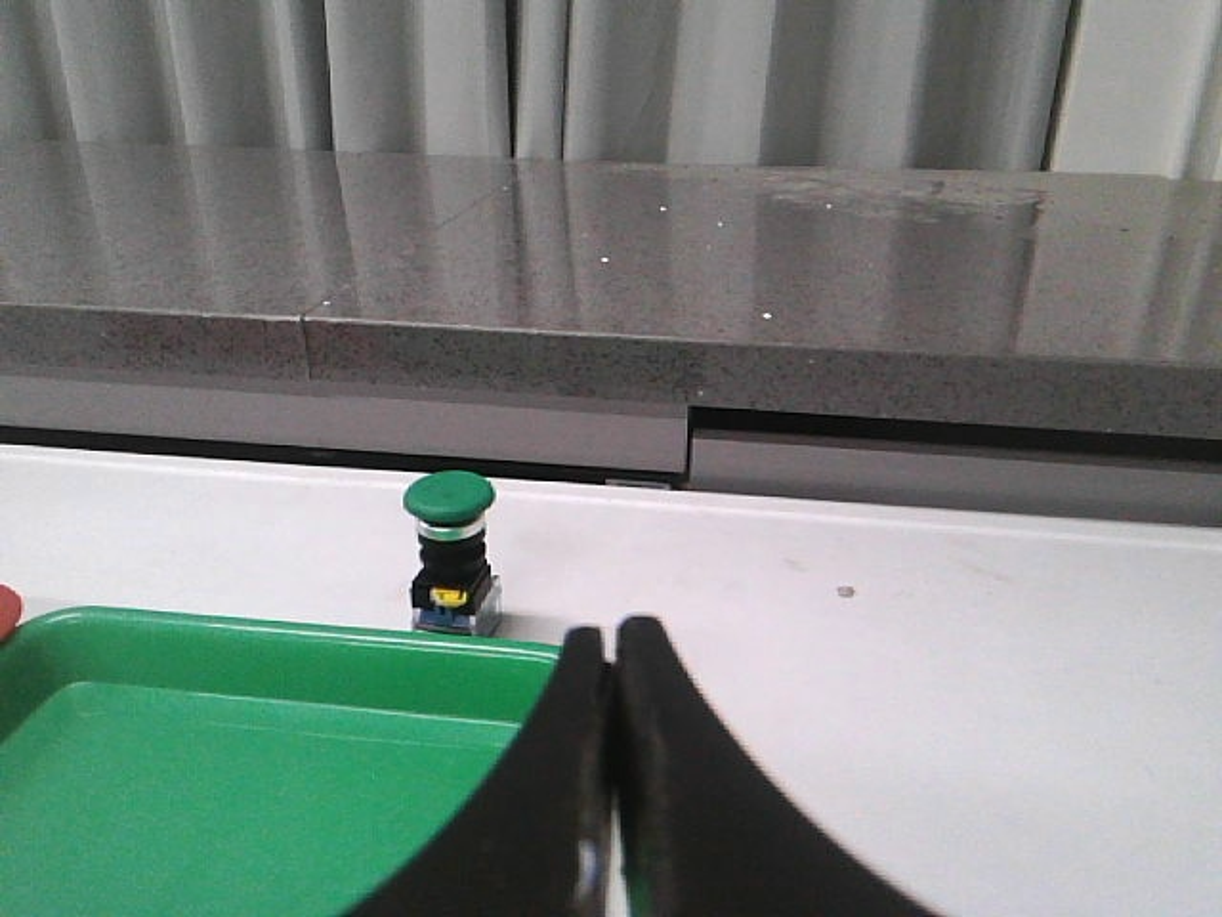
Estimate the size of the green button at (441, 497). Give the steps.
Actual size ≈ 3.7 cm
Edge pixels: (403, 497), (493, 497)
Size in pixels = 493 − 403 = 90 px
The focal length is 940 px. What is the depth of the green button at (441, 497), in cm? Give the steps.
Distance = focal length × actual size / size in pixels = 940 × 3.7 / 90 = 38.6 cm
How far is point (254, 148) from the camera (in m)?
1.045
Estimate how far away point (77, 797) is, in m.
0.340
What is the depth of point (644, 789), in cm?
7.9
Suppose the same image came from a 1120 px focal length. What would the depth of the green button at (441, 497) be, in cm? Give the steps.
Distance = focal length × actual size / size in pixels = 1120 × 3.7 / 90 = 46.0 cm
